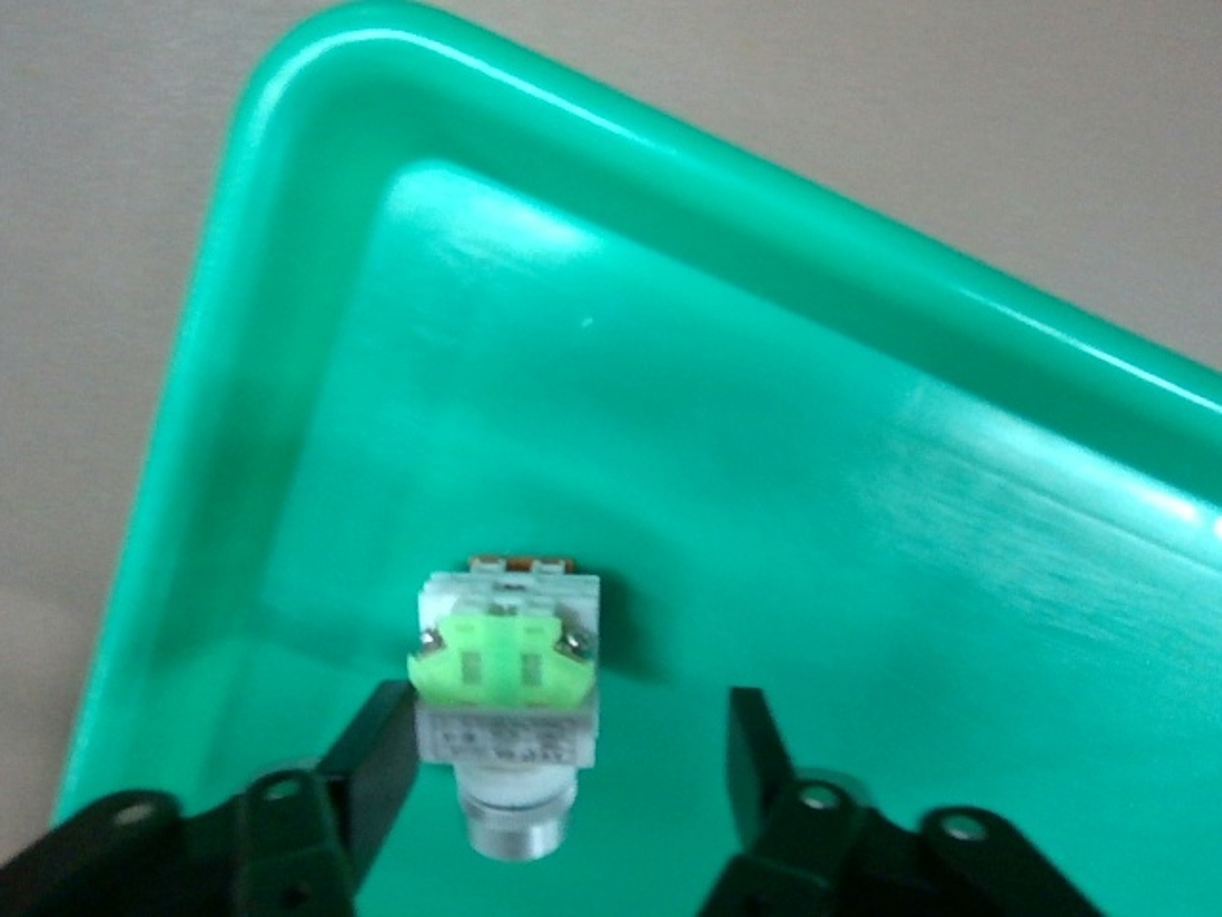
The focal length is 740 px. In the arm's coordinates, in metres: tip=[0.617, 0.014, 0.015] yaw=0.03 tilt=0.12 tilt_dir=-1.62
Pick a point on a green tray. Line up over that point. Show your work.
Green tray: pixel (506, 314)
Spot straight below the gripper: (570, 746)
Error right in the image ~ -0.011 m
Error up in the image ~ 0.093 m
Image right, in the arm's axes = (cos(yaw), sin(yaw)) = (cos(0.03), sin(0.03)) = (1.000, 0.030)
Image up, in the arm's axes = (-sin(yaw), cos(yaw)) = (-0.030, 1.000)
Move = error right * image right + error up * image up = -0.011 * (1.000, 0.030) + 0.093 * (-0.030, 1.000) = (-0.014, 0.093) m
Goal = tip + move = (0.617, 0.014) + (-0.014, 0.093) = (0.603, 0.107) m
Distance to move = sqrt((-0.014)**2 + 0.093**2) = 0.094 m
Already lined up (within 0.02 m)? 0.094 >= 0.02, so no
